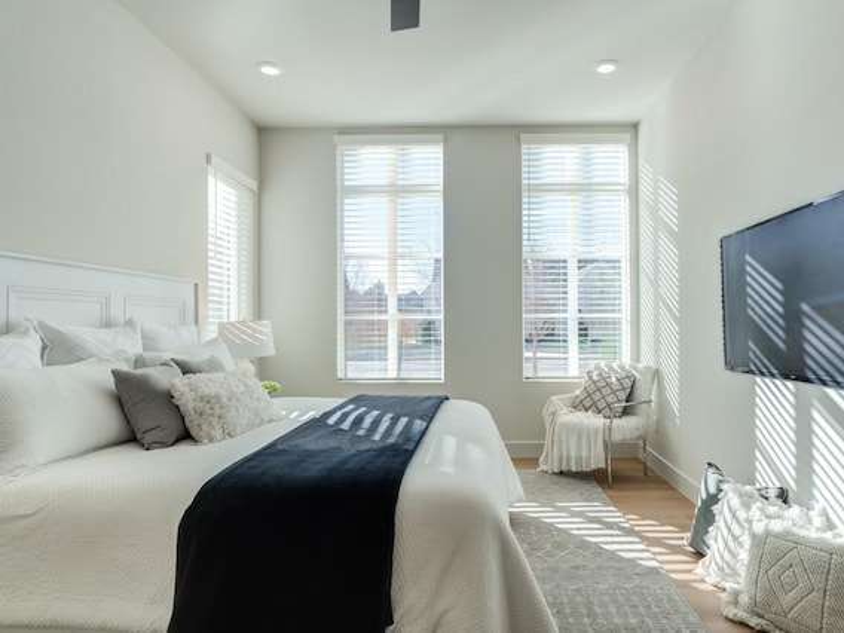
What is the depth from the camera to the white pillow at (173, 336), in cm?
294.1
